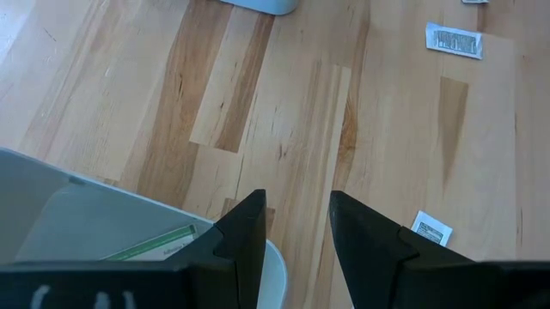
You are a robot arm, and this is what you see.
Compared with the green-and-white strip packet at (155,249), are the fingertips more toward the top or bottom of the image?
Top
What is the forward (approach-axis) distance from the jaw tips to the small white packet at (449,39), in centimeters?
23.1 cm
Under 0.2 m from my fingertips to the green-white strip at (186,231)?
Yep
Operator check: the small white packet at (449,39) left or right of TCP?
Right
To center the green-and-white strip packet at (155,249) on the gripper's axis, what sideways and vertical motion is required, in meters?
Left: 0.106 m / down: 0.087 m
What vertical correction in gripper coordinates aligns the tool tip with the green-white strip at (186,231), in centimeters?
Down: 7.5 cm
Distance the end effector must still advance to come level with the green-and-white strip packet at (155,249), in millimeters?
84 mm
